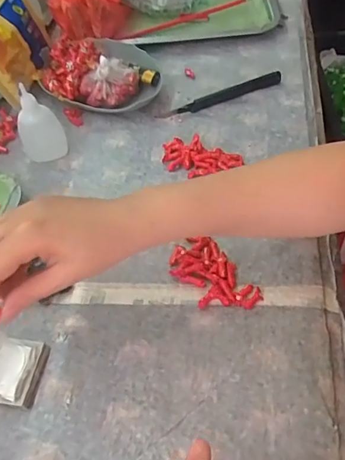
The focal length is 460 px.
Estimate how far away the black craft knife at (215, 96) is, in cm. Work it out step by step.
Opposite edges: (160, 117), (281, 76)
Physical size parallel to the image plane ≈ 15.8 cm
Size in the image = sqrt((281 - 160)^2 + (117 - 76)^2) = 128 px
Depth = focal length * physical size / size in the image = 460 * 15.8 / 128 = 56.8 cm
